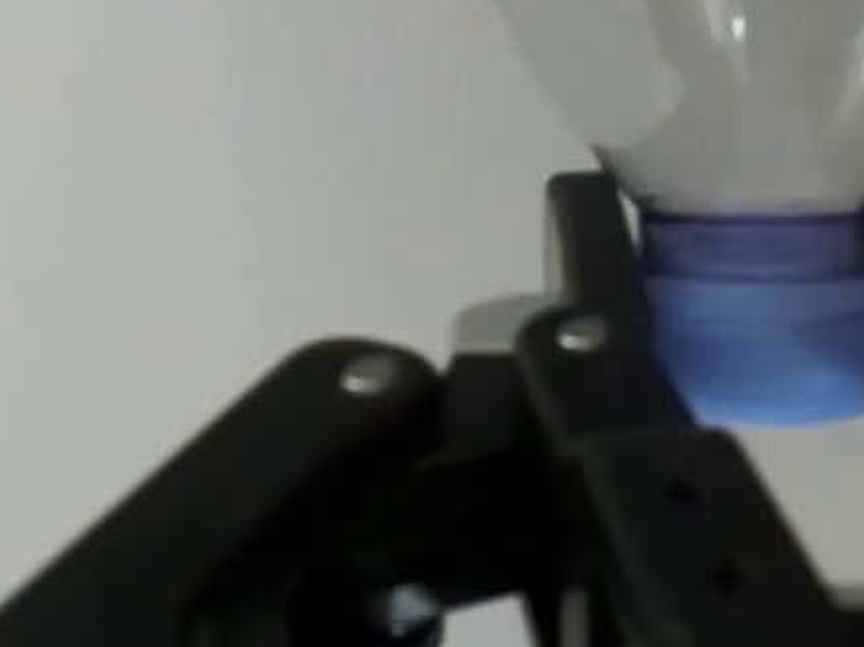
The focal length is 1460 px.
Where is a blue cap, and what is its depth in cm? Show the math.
Pixel: (775, 287)
Edges: (776, 217), (776, 423)
Span in pixels = 423 - 217 = 206 px
Real span ~ 2.2 cm
Distance from the camera = focal length * real span / span in pixels = 1460 * 2.2 / 206 = 15.6 cm
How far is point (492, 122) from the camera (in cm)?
25.2
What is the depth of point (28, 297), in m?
0.195
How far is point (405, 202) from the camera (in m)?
0.236
